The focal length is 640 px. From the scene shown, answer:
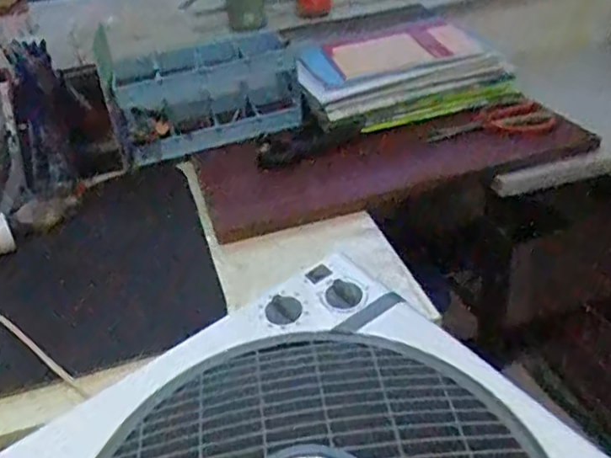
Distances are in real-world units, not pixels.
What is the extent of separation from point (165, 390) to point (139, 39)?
0.686m

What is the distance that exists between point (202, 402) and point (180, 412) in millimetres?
17

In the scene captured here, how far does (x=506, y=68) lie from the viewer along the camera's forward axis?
102.1 centimetres

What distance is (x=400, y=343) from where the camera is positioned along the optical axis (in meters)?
0.522

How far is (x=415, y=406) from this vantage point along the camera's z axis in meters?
0.464

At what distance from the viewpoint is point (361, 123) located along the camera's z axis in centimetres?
96.9

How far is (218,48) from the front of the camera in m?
0.999

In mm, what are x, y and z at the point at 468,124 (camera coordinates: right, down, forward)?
(234, -151, 925)

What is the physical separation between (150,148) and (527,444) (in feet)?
2.283

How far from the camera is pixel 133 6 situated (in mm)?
1037

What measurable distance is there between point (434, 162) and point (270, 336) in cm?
54.0

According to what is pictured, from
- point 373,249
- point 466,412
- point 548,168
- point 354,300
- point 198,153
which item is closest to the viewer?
point 466,412

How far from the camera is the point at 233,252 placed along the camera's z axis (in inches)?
29.11

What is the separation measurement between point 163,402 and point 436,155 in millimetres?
625

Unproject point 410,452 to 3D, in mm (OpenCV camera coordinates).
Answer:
(71, 151, 434)

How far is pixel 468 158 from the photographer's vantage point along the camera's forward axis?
3.166 feet

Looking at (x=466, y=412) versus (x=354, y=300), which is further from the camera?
(x=354, y=300)

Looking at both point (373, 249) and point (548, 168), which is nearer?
point (373, 249)

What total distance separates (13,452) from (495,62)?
2.840 ft

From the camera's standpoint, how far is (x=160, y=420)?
0.481 m

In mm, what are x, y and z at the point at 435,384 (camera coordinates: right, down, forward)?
(98, 117, 482)

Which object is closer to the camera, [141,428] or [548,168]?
[141,428]

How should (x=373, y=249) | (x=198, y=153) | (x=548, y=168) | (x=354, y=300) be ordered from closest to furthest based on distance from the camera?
(x=354, y=300) < (x=373, y=249) < (x=548, y=168) < (x=198, y=153)
